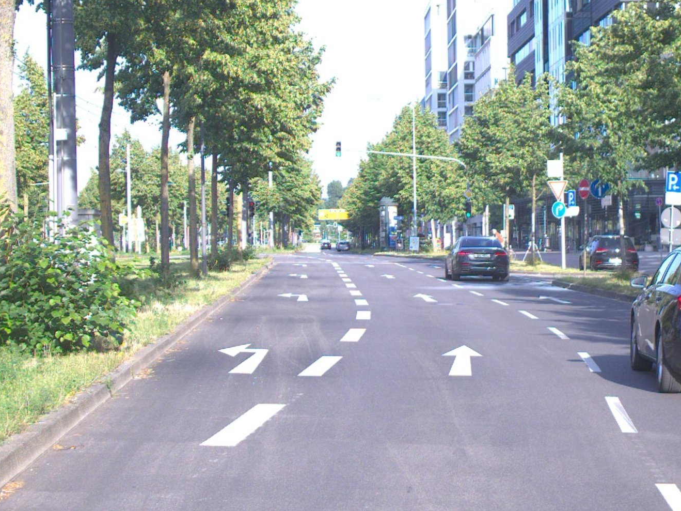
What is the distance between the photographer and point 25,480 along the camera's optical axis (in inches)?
424

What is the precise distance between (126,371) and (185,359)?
3666 millimetres

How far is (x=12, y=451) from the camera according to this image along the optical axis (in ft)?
36.9

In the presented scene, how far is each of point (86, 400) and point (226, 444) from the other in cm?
163

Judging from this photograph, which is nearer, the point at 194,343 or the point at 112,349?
the point at 112,349

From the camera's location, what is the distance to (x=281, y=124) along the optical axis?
4935 centimetres

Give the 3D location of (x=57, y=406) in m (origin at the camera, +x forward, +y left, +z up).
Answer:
(13.32, 2.13, -1.13)

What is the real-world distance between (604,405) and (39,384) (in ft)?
16.8

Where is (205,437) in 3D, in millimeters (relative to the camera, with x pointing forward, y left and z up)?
(13297, 1012, -1361)

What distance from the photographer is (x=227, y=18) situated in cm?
2784

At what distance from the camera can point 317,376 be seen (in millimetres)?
18832

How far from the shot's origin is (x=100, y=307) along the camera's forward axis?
63.1 feet

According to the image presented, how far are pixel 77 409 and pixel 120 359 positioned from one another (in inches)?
179

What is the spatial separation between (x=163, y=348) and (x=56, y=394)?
770 centimetres

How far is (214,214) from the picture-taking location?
162ft

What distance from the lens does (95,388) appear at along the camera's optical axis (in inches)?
603

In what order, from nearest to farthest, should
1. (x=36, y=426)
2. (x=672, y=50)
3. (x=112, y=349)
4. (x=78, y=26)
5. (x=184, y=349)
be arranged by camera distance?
(x=36, y=426), (x=112, y=349), (x=184, y=349), (x=78, y=26), (x=672, y=50)

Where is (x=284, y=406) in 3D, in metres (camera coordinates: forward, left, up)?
(15.60, 0.49, -1.32)

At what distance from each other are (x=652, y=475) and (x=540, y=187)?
2648 inches

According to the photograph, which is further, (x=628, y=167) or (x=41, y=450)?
(x=628, y=167)

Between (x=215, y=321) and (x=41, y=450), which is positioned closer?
(x=41, y=450)

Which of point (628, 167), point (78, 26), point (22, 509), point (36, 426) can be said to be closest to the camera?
point (22, 509)

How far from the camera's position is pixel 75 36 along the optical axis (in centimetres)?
2403
